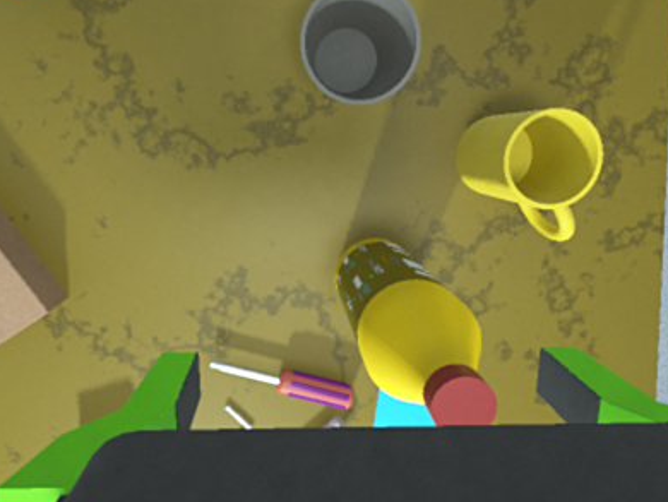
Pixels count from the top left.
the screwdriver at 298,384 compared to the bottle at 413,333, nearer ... The bottle
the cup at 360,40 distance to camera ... 381 mm
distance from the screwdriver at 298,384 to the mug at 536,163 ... 272 mm
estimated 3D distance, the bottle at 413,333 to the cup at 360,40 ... 244 mm
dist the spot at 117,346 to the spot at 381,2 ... 353 mm
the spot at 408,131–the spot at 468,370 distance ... 235 mm
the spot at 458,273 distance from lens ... 439 mm
